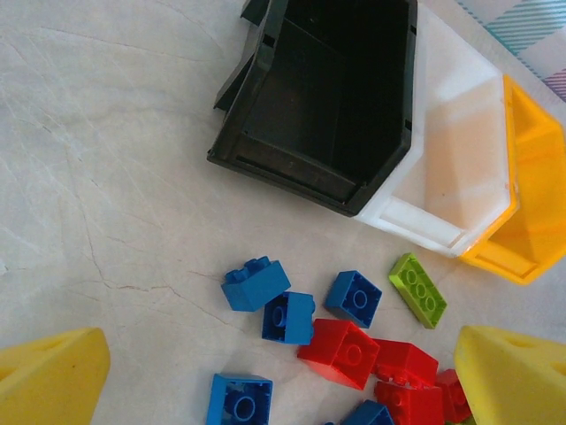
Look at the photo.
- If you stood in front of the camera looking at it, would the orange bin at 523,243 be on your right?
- No.
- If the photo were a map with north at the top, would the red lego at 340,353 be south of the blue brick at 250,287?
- Yes.
